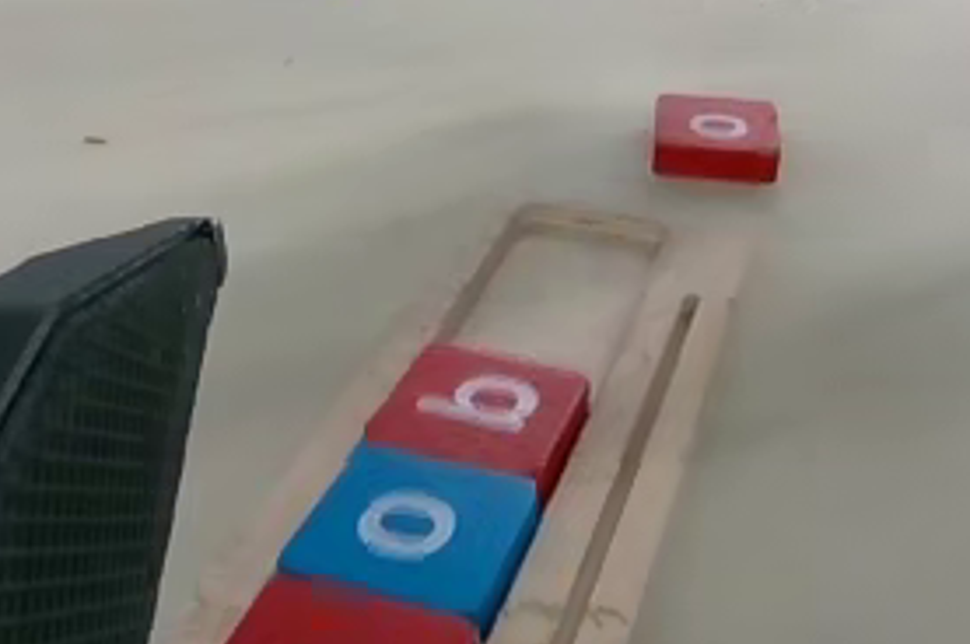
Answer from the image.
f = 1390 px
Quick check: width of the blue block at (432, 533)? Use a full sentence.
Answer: The blue block at (432, 533) is roughly 1.4 inches across.
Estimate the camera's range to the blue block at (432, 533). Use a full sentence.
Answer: The blue block at (432, 533) sits 9.0 inches from the camera.
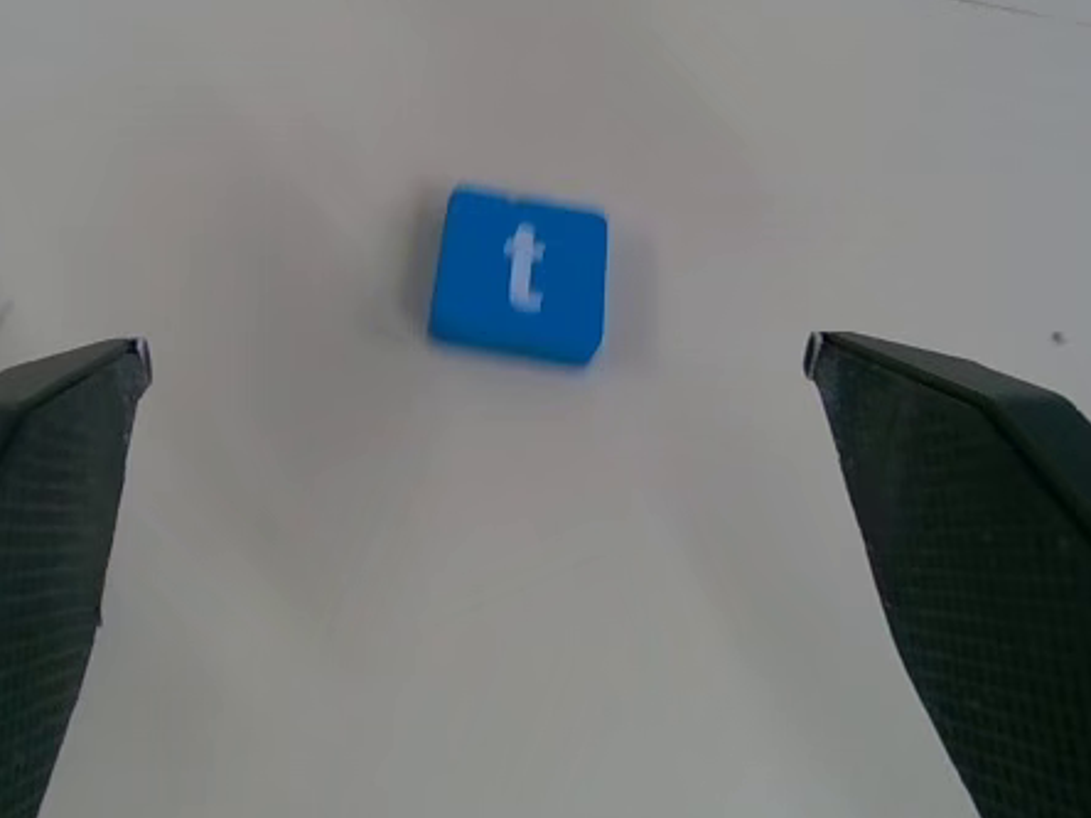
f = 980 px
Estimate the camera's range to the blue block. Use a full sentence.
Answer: The blue block sits 7.7 inches from the camera.
